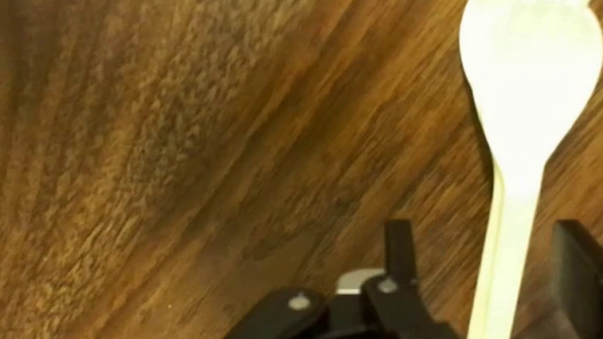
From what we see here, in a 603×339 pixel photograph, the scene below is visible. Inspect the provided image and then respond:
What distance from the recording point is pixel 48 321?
223 mm

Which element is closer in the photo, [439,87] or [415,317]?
[415,317]

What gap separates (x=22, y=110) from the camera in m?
0.20

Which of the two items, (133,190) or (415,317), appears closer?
(415,317)

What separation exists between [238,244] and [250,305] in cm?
2.6

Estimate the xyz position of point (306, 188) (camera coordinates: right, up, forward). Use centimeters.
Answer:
(0.2, -0.7, 20.0)

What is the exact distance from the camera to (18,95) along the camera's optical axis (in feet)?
0.63

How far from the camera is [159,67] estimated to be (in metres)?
0.19

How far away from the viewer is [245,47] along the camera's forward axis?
0.18m

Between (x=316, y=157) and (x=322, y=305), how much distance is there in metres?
0.08

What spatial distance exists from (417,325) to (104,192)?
13.4 centimetres

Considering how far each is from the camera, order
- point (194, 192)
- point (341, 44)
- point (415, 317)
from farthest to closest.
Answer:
1. point (194, 192)
2. point (341, 44)
3. point (415, 317)

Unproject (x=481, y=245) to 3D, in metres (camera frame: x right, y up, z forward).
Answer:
(0.065, -0.028, 0.205)

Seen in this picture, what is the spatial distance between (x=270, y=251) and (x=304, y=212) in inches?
0.76

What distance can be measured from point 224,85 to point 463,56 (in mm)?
75

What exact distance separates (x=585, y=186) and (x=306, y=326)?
132mm

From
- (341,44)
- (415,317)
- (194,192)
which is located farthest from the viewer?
(194,192)

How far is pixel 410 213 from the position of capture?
0.661 ft

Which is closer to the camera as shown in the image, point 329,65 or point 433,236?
point 329,65

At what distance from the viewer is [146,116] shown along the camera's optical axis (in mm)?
193

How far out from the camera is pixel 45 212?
20.7 cm

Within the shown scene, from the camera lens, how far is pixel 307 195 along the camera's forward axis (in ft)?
0.66

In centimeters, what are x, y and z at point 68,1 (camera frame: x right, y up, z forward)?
(-6.7, 4.9, 18.2)
